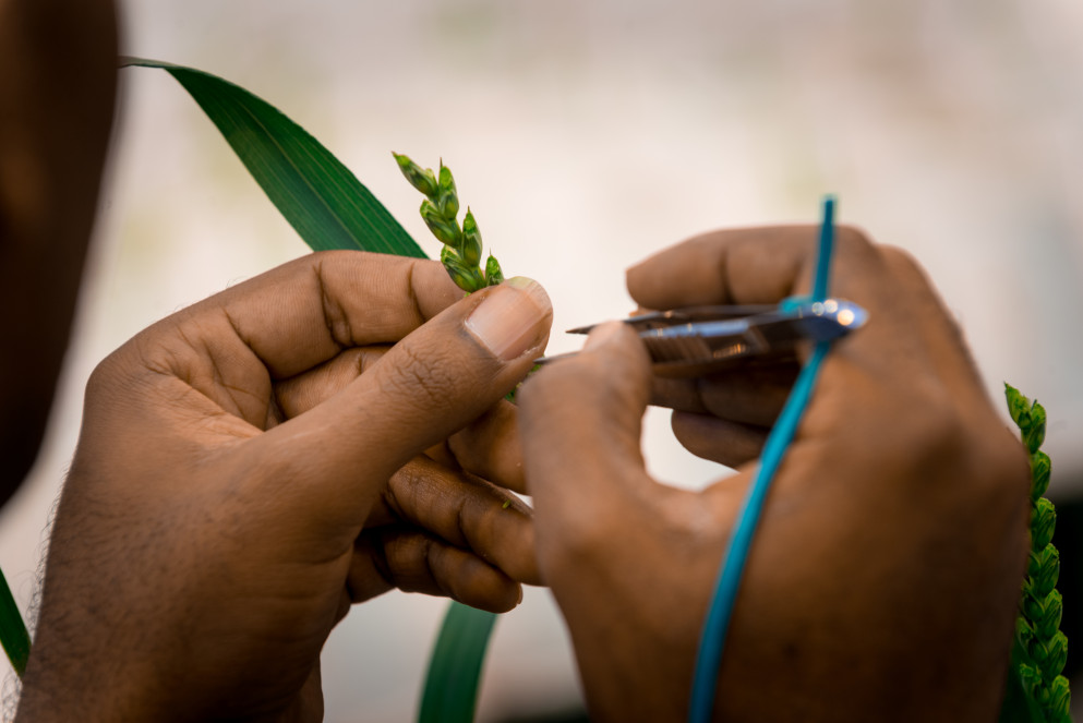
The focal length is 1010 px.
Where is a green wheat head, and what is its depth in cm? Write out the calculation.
Location: (449, 227)
Opposite edges: (396, 153), (484, 287)
Apparent span = √((484 - 396)² + (287 - 153)²) = 160 px
Physical span ≈ 3.3 cm
Distance from the camera = focal length · physical span / apparent span = 1010 · 3.3 / 160 = 20.8 cm
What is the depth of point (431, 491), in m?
0.242
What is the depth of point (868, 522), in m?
0.137
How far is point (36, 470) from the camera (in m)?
0.310
